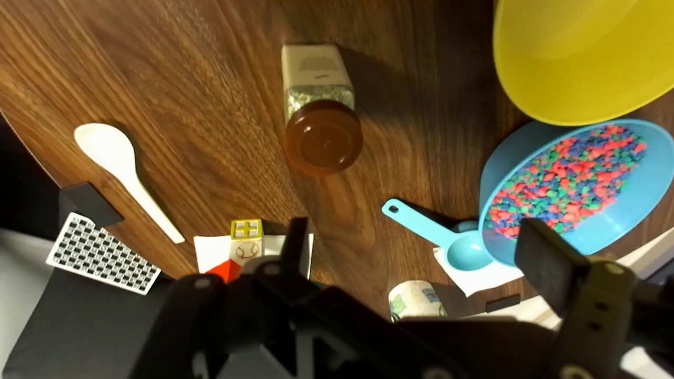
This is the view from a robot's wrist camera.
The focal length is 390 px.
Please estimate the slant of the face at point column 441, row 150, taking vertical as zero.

90°

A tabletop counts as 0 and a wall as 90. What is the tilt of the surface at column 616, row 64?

71°

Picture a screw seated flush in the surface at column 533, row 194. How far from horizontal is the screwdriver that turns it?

86°

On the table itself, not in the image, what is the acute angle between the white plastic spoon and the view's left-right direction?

71°

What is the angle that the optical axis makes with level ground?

50°

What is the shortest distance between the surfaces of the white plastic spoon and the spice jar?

0.140 metres

